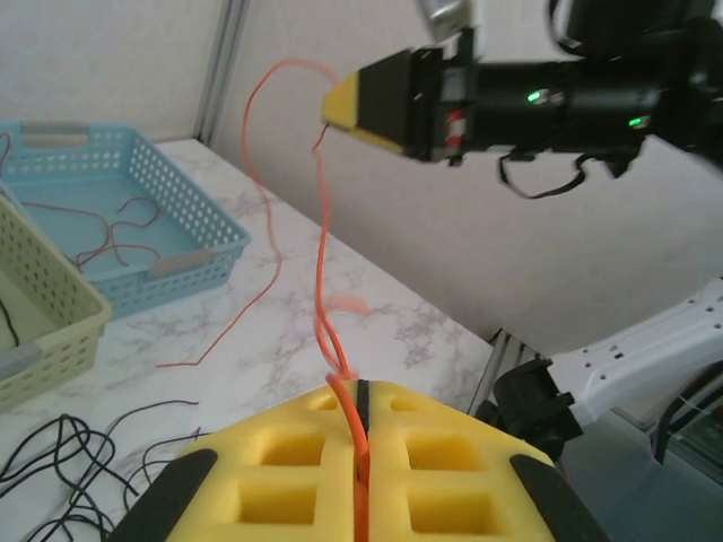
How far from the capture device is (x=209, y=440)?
6.8 cm

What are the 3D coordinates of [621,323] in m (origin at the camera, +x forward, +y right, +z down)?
(0.709, 0.426, 0.087)

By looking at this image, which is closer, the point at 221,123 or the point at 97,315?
the point at 97,315

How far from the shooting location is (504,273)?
2.518 ft

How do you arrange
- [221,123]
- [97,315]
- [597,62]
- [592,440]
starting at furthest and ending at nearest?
[221,123], [592,440], [97,315], [597,62]

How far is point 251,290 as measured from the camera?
23.78 inches

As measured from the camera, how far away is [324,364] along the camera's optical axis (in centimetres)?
55.4

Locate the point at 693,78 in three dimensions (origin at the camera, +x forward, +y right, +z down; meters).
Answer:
(0.243, 0.186, -0.107)

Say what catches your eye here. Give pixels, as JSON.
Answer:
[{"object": "orange-red cable", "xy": [320, 268]}]

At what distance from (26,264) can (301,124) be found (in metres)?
0.55

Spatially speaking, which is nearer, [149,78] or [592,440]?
[592,440]

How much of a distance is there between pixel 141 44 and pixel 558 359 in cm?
76.5

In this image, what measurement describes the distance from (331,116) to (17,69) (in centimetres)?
54.5

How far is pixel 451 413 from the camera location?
7.7 cm

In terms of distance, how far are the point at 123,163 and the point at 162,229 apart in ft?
0.46

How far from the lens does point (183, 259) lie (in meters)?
0.47

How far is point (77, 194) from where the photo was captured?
59.9 centimetres

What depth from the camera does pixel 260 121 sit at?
2.910 ft
